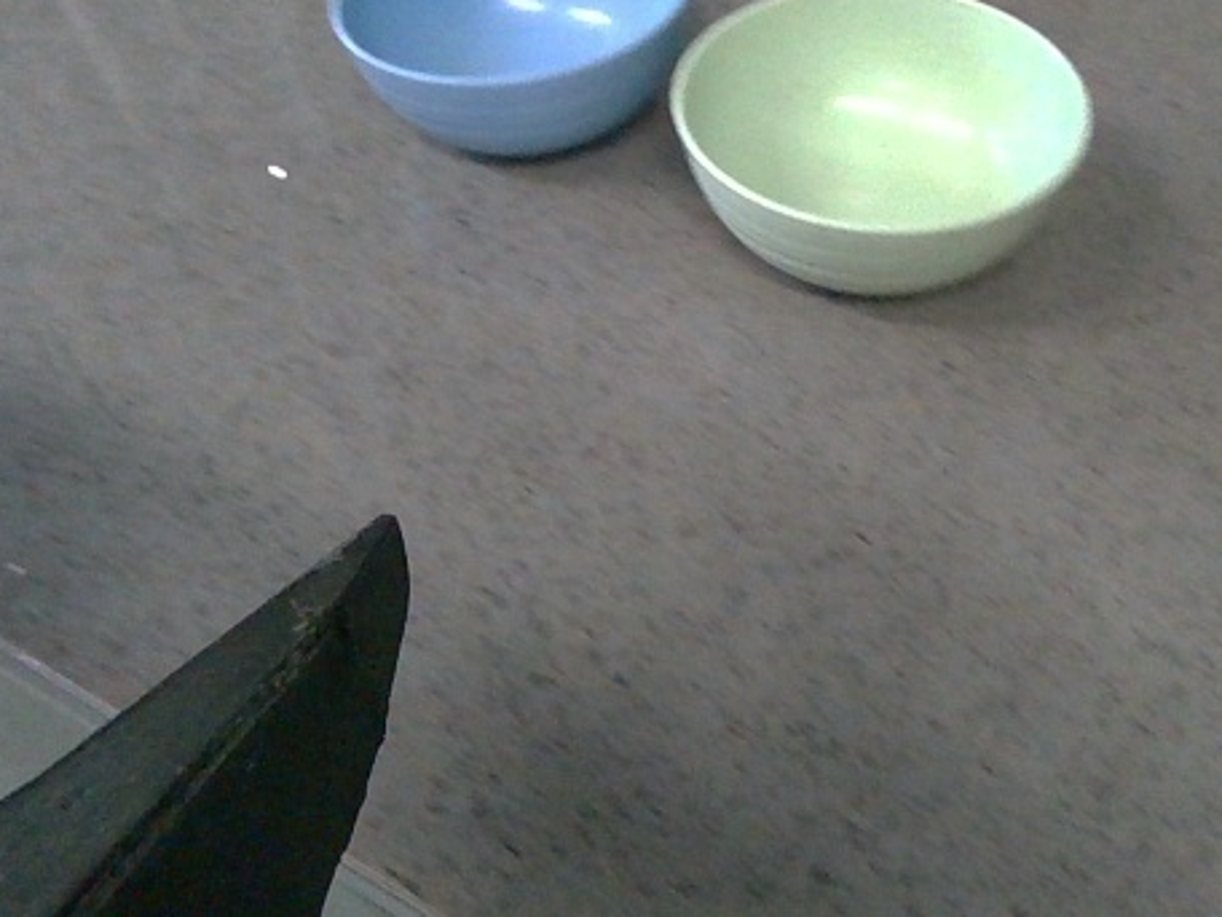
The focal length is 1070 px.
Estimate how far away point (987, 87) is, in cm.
38.2
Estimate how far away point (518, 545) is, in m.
0.295
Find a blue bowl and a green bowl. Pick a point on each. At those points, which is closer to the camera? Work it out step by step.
Blue bowl: at (515, 25), depth ≈ 45.1 cm
Green bowl: at (880, 135), depth ≈ 40.0 cm
Depths: 40.0 < 45.1
Closer: green bowl
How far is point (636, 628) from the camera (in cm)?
27.8
